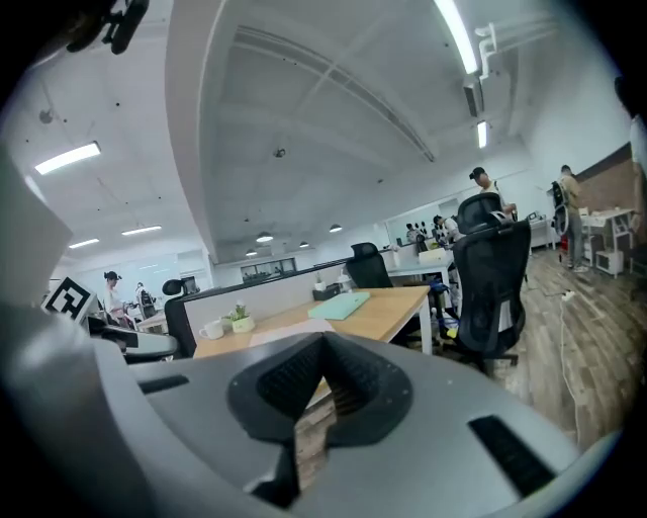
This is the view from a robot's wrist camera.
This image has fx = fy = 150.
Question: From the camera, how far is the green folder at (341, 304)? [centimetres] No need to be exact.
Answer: 84 centimetres

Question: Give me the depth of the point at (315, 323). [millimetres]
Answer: 615 millimetres

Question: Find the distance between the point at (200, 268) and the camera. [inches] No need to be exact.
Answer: 168 inches

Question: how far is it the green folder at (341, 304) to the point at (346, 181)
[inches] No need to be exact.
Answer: 183 inches

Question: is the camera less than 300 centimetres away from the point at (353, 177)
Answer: no

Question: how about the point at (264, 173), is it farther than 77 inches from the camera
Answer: yes

